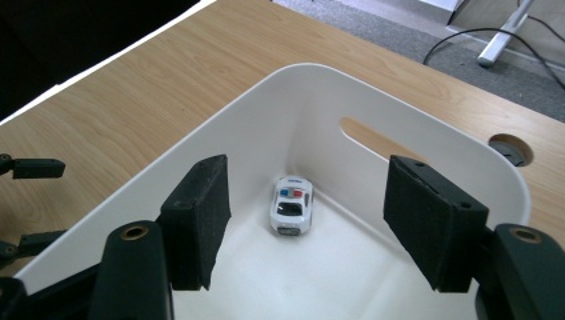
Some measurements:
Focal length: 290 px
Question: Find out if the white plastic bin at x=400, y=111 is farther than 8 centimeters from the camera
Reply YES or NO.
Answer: YES

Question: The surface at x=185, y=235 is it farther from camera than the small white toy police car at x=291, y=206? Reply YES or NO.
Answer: NO

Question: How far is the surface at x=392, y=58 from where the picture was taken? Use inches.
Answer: The surface at x=392, y=58 sits about 17.6 inches away.

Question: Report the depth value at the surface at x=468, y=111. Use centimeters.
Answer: Somewhere near 38.4 centimeters.

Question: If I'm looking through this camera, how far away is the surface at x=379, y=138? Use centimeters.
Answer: Approximately 36.5 centimeters.

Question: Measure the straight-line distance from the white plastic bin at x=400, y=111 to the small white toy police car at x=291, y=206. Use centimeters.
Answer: Looks like 13.2 centimeters.

